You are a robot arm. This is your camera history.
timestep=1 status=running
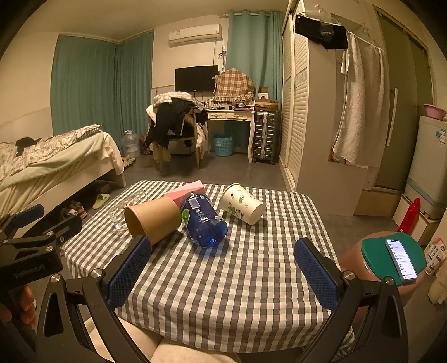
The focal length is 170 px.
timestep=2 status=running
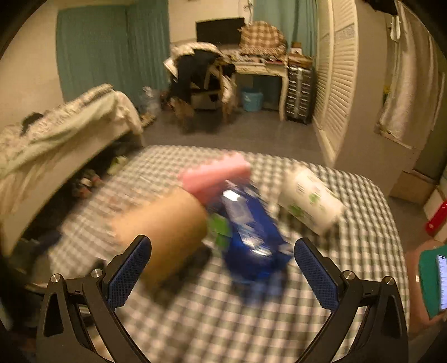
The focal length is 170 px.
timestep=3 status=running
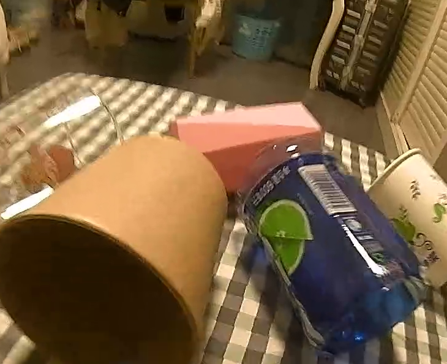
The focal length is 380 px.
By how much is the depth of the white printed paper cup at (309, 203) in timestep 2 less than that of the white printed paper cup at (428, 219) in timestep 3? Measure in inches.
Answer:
1.3 inches
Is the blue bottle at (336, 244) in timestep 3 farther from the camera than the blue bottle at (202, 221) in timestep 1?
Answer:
No
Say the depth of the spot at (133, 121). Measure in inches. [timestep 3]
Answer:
Around 12.9 inches
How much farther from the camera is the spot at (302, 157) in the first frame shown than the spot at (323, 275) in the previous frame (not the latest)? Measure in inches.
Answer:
39.5 inches
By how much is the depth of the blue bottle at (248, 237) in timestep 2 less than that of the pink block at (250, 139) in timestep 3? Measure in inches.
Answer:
3.8 inches
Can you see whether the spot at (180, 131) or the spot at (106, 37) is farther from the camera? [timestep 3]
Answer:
The spot at (106, 37)
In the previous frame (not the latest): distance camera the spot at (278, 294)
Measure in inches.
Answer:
Around 5.9 inches
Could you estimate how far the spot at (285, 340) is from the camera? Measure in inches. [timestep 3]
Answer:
Around 6.9 inches
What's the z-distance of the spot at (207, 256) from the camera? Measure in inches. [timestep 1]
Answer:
Around 11.1 inches
